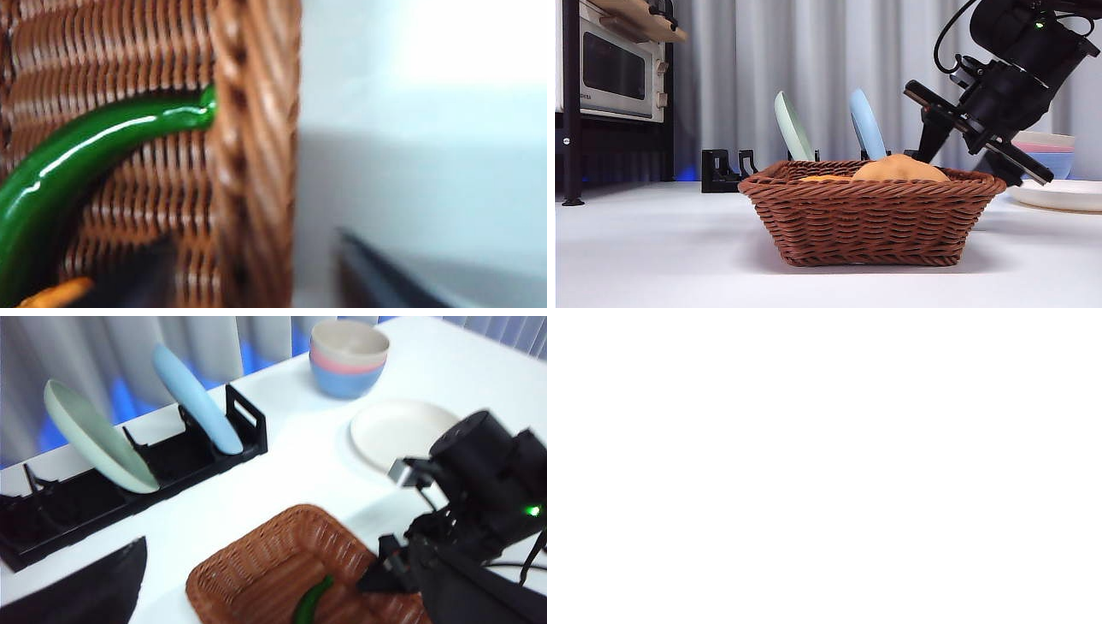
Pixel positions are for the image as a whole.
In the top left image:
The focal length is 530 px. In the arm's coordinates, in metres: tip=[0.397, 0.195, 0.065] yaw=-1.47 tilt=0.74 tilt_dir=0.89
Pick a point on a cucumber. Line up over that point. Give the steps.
Cucumber: at (47, 200)
Spot straight below the gripper: (327, 235)
Offset right in the image: about -0.084 m
Offset up in the image: about 0.010 m
Image right, in the arm's axes = (cos(yaw), sin(yaw)) = (cos(-1.47), sin(-1.47)) = (0.101, -0.995)
Image up, in the arm's axes = (-sin(yaw), cos(yaw)) = (0.995, 0.101)
Move = offset right * image right + offset up * image up = -0.084 * (0.101, -0.995) + 0.010 * (0.995, 0.101) = (0.001, 0.085) m
Target = tip + move = (0.397, 0.195) + (0.001, 0.085) = (0.398, 0.280) m
Length of the move = sqrt(0.001^2 + 0.085^2) = 0.085 m
Lined up before moving (within 0.02 m)? 0.085 >= 0.02, so no
